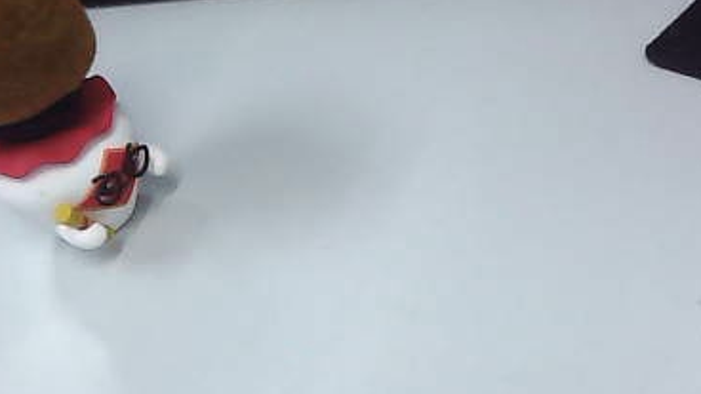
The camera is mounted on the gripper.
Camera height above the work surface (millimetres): 201
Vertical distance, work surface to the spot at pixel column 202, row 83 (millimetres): 0
